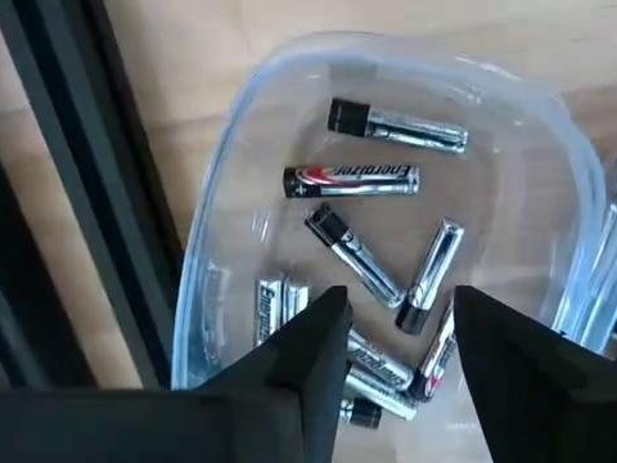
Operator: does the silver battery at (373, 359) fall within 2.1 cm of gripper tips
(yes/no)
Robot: no
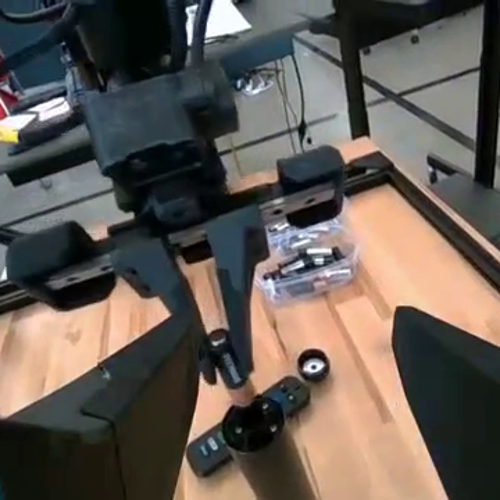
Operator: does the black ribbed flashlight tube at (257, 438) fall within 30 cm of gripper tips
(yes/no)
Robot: yes
